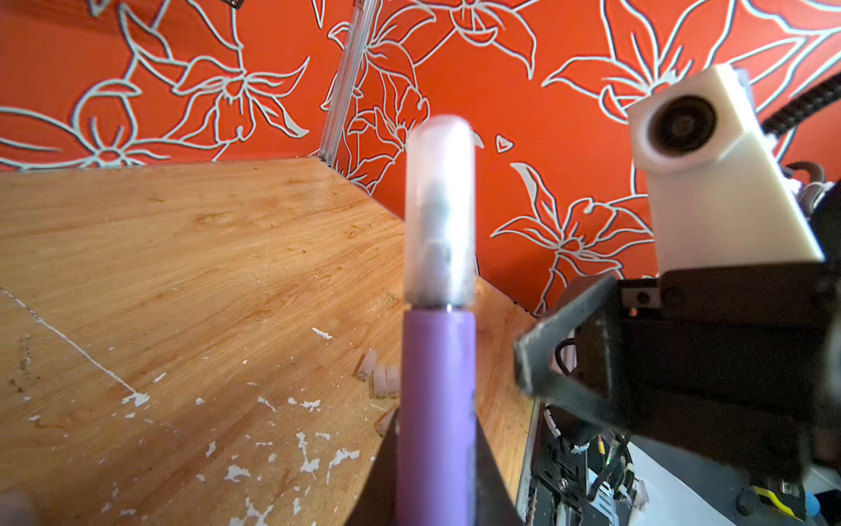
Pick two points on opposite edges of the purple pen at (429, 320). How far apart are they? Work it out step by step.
Real size ≈ 1.3 cm
Opposite edges: (403, 320), (474, 321)
Size in pixels = sqrt((474 - 403)^2 + (321 - 320)^2) = 71 px
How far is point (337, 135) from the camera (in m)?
0.839
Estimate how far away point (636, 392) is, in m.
0.134
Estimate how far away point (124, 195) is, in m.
0.421
